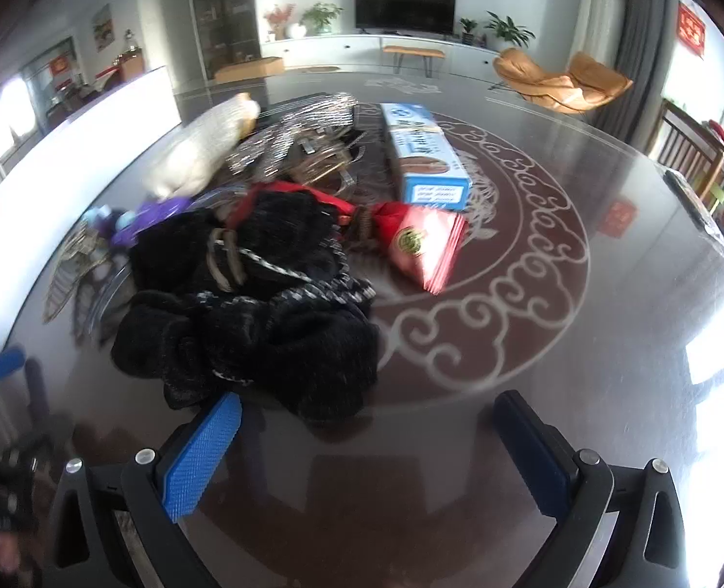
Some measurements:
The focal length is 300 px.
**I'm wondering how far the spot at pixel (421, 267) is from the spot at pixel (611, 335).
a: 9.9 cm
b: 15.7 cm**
a

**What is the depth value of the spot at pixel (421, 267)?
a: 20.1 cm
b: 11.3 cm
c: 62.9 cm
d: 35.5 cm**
b

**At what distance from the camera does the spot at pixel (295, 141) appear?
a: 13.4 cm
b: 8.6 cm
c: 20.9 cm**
a

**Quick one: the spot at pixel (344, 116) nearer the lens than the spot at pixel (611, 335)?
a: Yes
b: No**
b

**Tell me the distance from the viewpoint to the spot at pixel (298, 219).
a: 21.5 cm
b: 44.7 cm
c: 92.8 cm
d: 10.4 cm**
d

